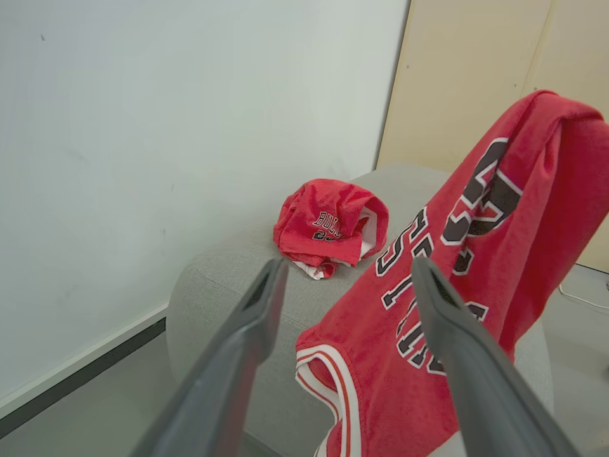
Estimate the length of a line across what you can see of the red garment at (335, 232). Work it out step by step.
Actual size ≈ 14.0 cm
Opposite edges: (303, 185), (357, 263)
Apparent size = √((357 - 303)² + (263 - 185)²) = 95 px
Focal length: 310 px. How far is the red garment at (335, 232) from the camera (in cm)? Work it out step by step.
Distance from the camera = focal length × actual size / apparent size = 310 × 14.0 / 95 = 45.7 cm
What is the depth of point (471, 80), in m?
1.29
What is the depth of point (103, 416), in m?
0.54
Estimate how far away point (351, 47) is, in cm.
105.3
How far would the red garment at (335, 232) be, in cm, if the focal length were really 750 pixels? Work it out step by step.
Distance from the camera = focal length × actual size / apparent size = 750 × 14.0 / 95 = 110.5 cm
